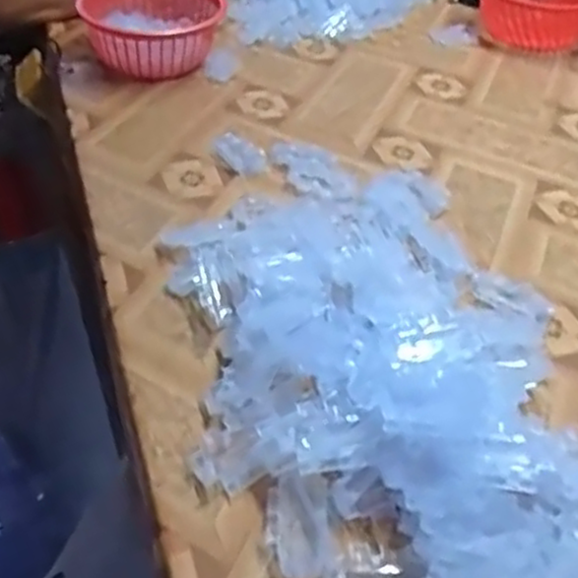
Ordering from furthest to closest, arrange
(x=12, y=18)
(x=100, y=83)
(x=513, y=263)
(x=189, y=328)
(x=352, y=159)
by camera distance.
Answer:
(x=12, y=18) → (x=100, y=83) → (x=352, y=159) → (x=513, y=263) → (x=189, y=328)

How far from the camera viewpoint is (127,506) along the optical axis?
0.818 metres

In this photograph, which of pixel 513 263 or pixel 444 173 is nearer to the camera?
pixel 513 263

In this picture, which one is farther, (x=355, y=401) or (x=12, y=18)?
(x=12, y=18)

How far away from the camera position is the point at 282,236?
645mm

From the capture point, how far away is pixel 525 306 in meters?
0.649

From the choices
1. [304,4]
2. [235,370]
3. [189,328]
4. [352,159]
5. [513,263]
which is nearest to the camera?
[235,370]

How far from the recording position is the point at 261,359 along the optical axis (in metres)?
0.546

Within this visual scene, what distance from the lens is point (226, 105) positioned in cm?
87.0

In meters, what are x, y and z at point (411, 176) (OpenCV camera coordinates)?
(0.129, -0.120, 0.769)

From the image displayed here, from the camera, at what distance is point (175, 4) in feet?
3.323

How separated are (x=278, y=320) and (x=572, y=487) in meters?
0.227

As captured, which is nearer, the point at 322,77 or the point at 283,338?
the point at 283,338

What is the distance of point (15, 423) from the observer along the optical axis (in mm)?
1243

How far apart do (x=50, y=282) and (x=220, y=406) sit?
2.263 feet

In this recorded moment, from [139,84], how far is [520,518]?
0.666m

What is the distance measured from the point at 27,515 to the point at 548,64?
1.029 m

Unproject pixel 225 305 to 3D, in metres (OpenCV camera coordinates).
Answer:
(-0.055, 0.014, 0.628)

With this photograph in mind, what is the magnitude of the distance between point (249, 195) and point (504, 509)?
388mm

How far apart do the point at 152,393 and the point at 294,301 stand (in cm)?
13.3

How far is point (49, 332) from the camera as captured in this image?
118.3 cm

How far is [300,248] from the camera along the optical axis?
0.632 m

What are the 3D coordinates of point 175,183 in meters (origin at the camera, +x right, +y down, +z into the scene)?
(-0.119, -0.111, 0.741)
